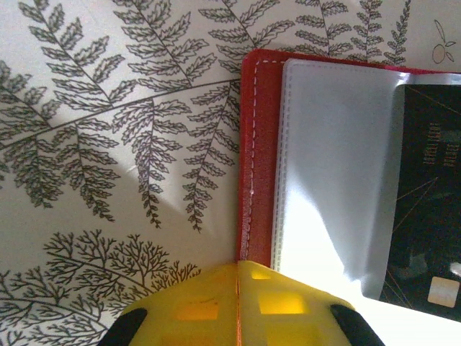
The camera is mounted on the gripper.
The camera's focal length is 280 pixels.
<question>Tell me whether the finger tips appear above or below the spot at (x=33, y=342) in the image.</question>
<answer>above</answer>
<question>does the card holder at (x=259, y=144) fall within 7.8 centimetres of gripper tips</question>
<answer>yes</answer>
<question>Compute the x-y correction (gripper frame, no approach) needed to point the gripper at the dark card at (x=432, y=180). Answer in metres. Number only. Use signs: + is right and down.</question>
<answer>[0.072, -0.025]</answer>
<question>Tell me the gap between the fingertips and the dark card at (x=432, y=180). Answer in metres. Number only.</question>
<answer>0.079</answer>
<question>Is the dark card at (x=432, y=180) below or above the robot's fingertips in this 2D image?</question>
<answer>above</answer>
